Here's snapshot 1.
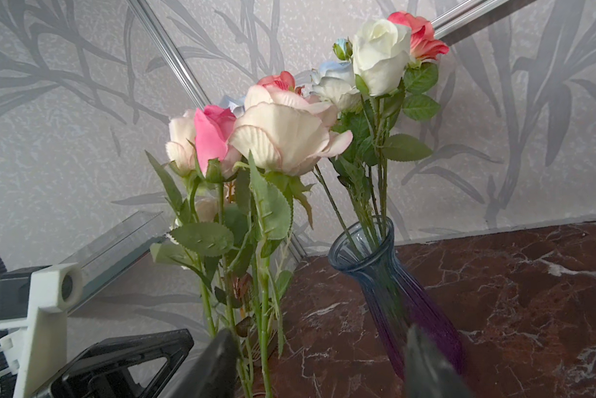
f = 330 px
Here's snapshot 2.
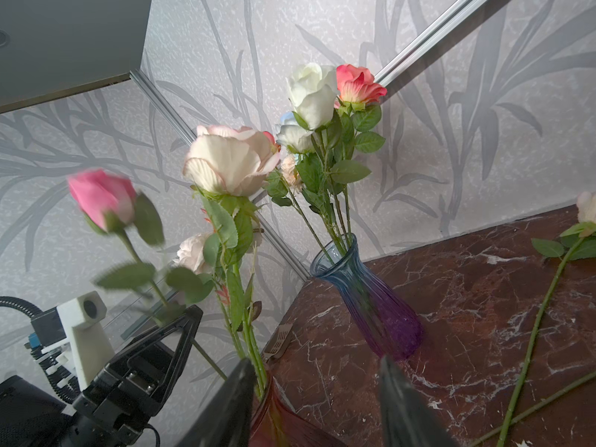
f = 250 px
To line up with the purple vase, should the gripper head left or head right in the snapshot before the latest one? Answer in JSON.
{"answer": "right"}

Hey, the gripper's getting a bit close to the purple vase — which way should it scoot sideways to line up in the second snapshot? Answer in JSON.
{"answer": "right"}

